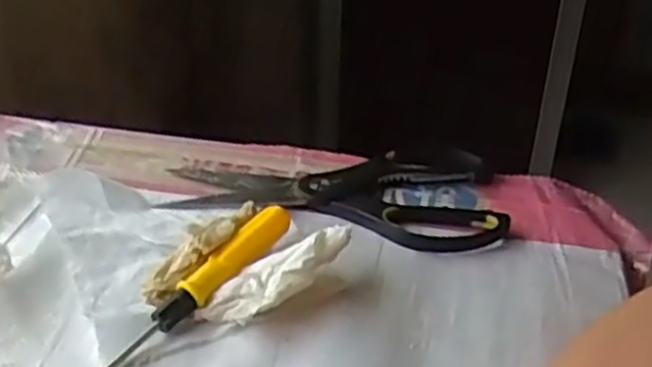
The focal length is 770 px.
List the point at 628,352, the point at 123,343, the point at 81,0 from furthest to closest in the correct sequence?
1. the point at 81,0
2. the point at 123,343
3. the point at 628,352

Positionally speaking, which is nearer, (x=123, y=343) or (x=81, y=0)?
(x=123, y=343)

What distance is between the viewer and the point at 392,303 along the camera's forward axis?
1.380ft

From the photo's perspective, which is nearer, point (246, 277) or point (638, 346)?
point (638, 346)

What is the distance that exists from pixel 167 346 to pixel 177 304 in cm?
2.2

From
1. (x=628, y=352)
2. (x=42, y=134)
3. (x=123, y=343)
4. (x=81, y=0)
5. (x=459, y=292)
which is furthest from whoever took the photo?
(x=81, y=0)

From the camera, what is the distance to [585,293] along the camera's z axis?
1.438 feet

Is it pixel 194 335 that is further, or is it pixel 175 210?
pixel 175 210

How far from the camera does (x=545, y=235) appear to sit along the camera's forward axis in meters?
0.492

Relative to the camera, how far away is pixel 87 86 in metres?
1.383

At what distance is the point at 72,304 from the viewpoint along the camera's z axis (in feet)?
1.368

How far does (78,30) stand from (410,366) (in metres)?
1.098

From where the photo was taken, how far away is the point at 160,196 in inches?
20.01

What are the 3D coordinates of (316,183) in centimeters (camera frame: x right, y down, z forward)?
(-0.7, 0.0, 50.9)

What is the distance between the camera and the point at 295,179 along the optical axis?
1.757 ft

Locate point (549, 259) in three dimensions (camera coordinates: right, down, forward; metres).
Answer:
(0.134, 0.046, 0.469)

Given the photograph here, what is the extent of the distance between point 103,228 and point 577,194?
0.319 m

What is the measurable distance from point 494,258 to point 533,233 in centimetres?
4.3

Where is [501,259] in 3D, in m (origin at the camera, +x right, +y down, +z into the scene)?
(0.106, 0.046, 0.469)

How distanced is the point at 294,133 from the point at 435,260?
2322mm

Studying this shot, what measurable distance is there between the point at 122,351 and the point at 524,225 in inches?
10.31

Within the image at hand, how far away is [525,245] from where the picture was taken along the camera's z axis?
18.93 inches

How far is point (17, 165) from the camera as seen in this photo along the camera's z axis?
0.553 m
